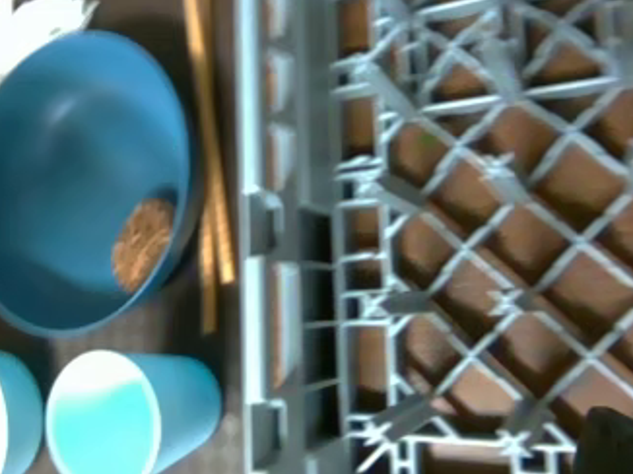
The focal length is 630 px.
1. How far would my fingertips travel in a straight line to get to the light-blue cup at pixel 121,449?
I estimate 30.5 cm.
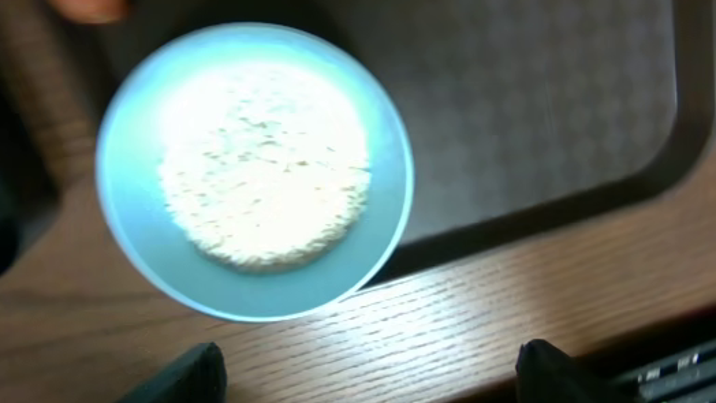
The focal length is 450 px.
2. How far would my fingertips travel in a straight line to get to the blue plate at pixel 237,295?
I estimate 11.9 cm.
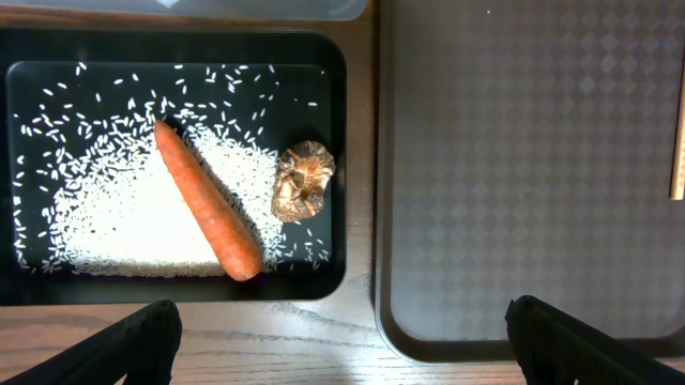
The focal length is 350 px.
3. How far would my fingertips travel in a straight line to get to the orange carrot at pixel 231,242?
I estimate 17.8 cm.
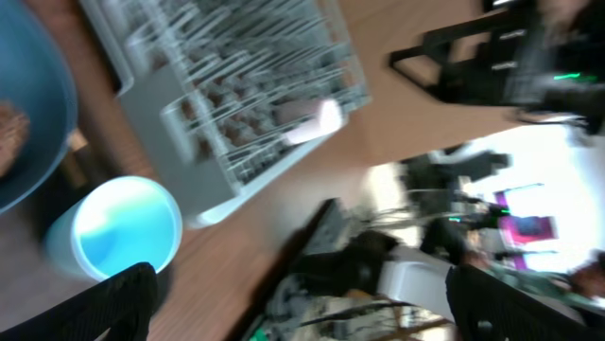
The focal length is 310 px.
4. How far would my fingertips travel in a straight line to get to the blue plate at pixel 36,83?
I estimate 27.7 cm.
